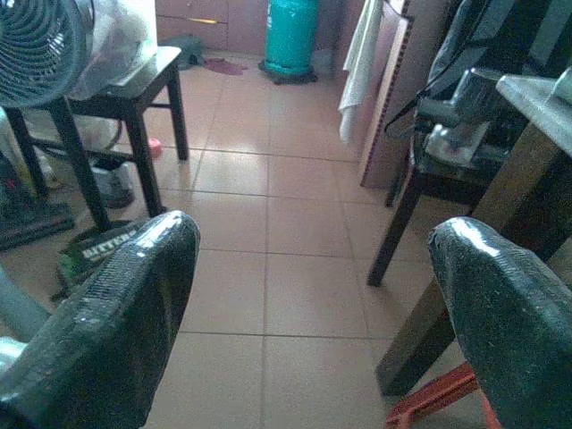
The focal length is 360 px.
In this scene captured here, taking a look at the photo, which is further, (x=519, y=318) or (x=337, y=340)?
(x=337, y=340)

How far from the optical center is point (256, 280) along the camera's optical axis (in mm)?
1012

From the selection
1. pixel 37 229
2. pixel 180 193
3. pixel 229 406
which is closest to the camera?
pixel 229 406

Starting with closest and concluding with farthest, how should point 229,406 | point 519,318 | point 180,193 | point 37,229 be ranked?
point 519,318
point 229,406
point 37,229
point 180,193

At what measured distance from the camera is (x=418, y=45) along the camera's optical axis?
1.050m

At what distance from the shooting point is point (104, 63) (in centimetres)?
86.2

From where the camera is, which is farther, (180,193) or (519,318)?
(180,193)

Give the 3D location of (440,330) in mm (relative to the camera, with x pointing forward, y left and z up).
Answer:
(603, -253, -202)

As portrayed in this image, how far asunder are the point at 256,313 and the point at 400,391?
385 millimetres

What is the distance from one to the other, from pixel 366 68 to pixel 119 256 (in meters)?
1.338

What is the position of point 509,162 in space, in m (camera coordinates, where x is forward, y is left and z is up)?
(0.438, -0.269, 0.058)

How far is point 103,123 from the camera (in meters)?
1.126

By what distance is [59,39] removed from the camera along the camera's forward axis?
52.8 centimetres

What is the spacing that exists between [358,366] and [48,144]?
1.028m

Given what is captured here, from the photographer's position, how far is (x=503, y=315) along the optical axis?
0.069 metres

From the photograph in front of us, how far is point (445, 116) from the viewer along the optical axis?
30.86 inches

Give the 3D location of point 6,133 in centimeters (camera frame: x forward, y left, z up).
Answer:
(100.5, 78.9, 21.2)

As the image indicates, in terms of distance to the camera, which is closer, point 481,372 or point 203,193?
point 481,372

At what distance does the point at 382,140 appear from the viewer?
124.3cm

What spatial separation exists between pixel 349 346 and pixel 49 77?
828 mm

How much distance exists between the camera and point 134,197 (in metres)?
1.197

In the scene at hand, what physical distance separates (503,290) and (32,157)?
4.136 feet

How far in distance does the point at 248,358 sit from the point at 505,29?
3.186 ft
